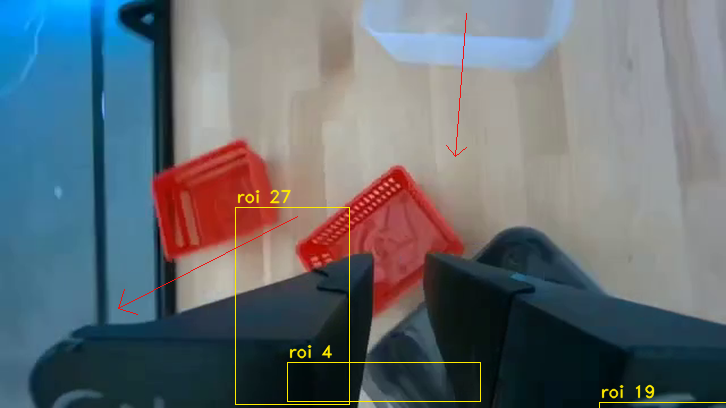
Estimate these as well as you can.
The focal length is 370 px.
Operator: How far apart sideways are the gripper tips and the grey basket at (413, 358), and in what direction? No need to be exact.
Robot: right: 3 centimeters
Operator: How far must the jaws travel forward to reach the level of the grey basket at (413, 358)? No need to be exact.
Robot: 18 centimeters
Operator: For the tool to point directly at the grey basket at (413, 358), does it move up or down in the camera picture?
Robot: down
